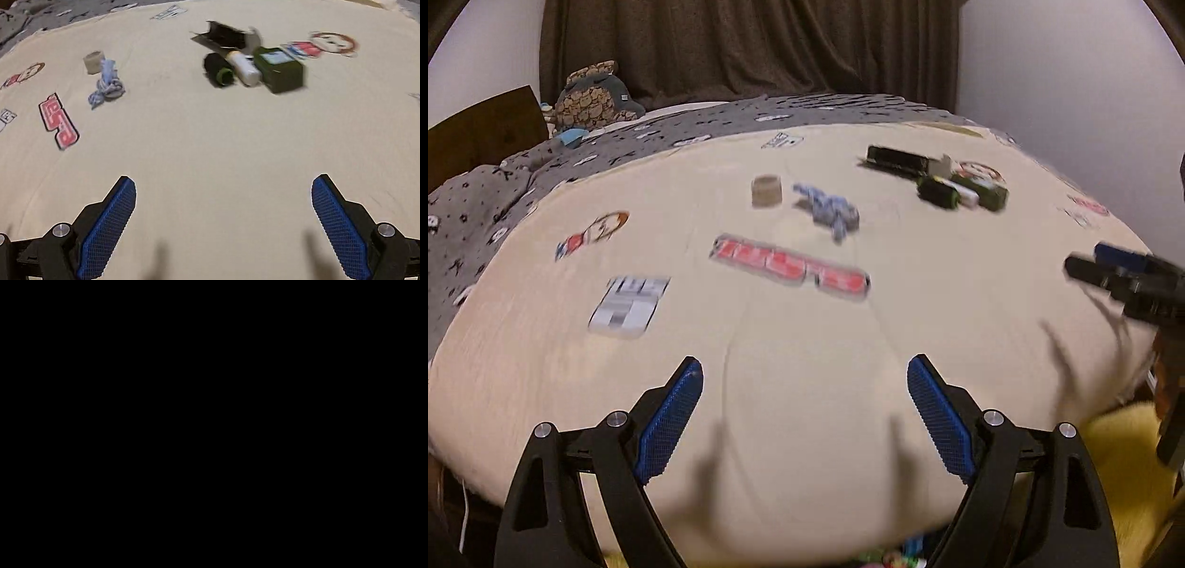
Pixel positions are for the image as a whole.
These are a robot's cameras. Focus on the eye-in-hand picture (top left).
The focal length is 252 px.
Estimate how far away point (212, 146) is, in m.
0.21
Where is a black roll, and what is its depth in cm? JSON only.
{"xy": [218, 70], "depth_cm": 27.5}
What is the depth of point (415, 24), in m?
0.39
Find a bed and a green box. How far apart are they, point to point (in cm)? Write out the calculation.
Bed: at (222, 155), depth ≈ 20.3 cm
Green box: at (279, 70), depth ≈ 25.0 cm
Offset in the image plane ≈ 9.8 cm
Depth offset = 25.0 − 20.3 = 4.7 cm
Total distance = √(offset in the image plane² + depth offset²) = √(9.8² + 4.7²) = 10.9 cm
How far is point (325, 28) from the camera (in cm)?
39.0
